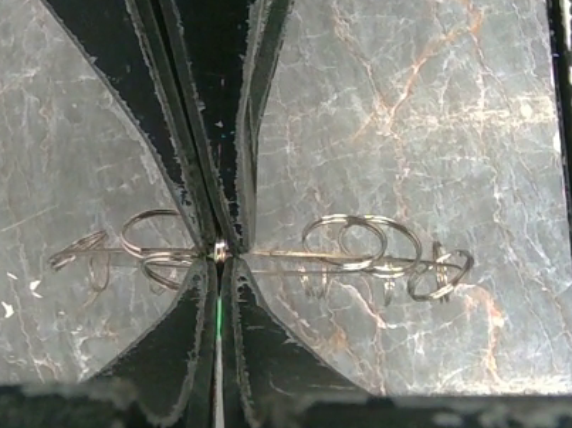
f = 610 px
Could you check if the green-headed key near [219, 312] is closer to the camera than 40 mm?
no
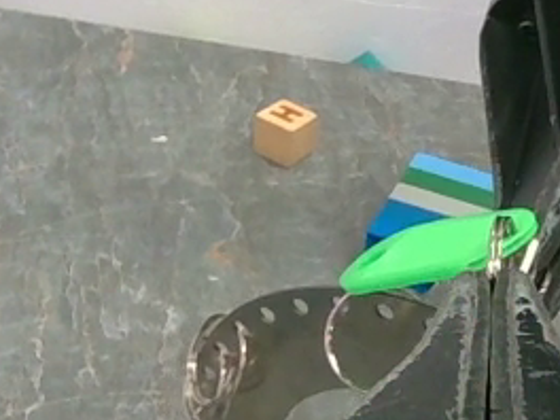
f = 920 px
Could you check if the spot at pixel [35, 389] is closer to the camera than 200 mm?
no
